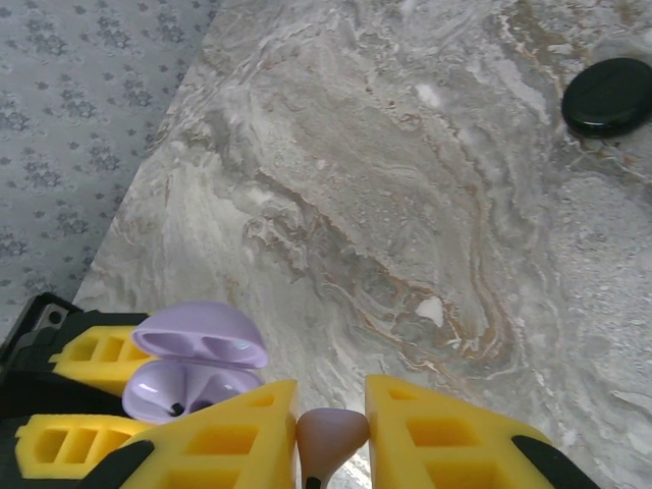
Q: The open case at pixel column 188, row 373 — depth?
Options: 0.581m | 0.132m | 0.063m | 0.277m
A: 0.132m
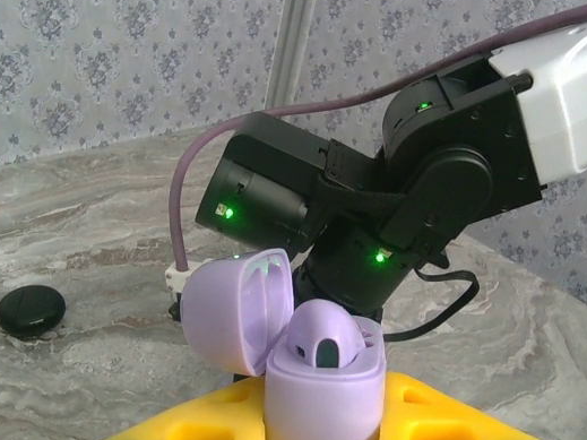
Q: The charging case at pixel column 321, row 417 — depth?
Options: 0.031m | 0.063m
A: 0.063m
